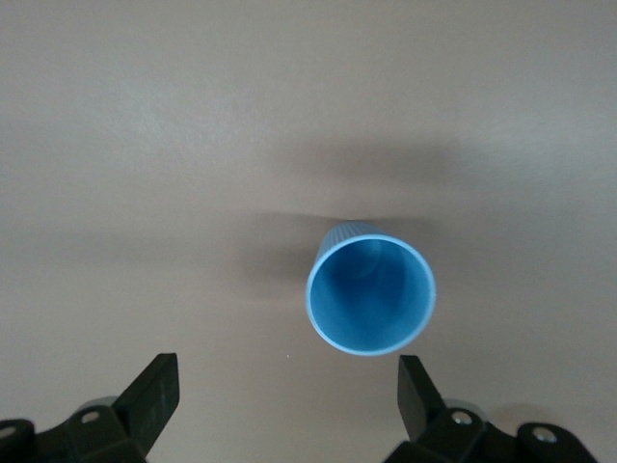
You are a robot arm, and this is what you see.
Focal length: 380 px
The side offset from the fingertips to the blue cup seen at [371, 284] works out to 2.4 inches right.
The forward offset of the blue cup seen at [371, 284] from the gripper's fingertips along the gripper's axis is 6.3 inches.
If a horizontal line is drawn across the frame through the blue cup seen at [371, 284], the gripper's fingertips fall below it.
